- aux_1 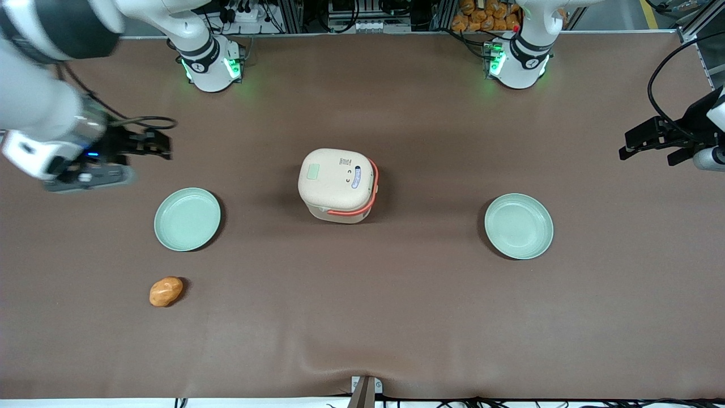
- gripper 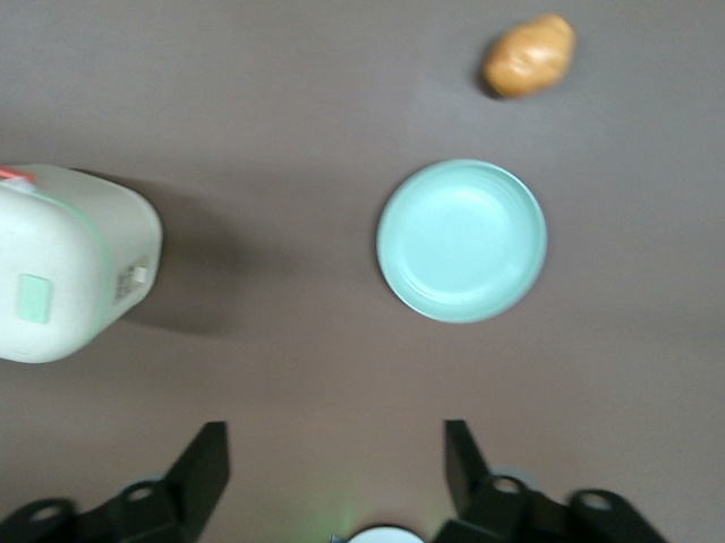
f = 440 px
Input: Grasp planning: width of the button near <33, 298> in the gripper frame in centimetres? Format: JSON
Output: {"answer_cm": 2.7}
